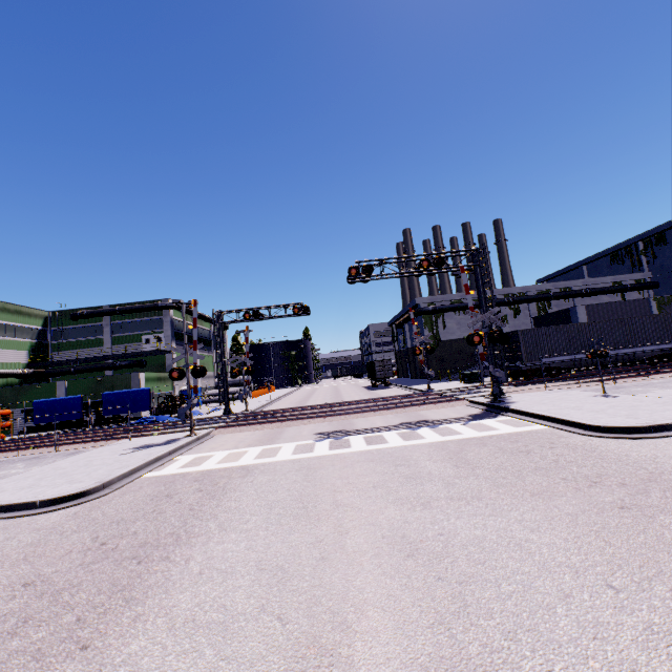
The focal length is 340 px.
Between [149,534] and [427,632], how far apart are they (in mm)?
5859

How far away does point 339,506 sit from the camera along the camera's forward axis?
23.5 ft

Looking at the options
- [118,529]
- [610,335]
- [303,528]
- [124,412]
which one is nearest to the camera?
[303,528]

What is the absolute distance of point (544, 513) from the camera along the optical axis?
5.84 m

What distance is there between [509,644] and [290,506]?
5037 millimetres

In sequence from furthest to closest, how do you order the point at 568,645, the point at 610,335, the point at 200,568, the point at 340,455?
the point at 610,335
the point at 340,455
the point at 200,568
the point at 568,645

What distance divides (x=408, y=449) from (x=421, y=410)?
896 centimetres

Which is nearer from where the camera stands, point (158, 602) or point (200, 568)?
point (158, 602)

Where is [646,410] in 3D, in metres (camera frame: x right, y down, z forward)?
(10.89, 2.60, 11.80)

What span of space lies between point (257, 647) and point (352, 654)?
1.05m

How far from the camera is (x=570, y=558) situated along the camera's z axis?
14.9 ft

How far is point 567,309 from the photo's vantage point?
36938mm

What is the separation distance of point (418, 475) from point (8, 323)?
168 feet

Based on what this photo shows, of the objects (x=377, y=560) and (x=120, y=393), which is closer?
(x=377, y=560)

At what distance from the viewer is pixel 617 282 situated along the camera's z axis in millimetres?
44156

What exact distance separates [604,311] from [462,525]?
40203 mm

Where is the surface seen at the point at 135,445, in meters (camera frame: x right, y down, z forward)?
(-10.21, 5.60, 17.16)

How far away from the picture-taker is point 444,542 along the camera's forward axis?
530cm

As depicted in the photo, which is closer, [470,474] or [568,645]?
[568,645]

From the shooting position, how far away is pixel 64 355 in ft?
147

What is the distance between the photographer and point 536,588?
4055 mm

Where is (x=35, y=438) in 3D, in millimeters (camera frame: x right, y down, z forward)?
(-23530, 8008, 26281)

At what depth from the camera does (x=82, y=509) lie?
8.91 meters
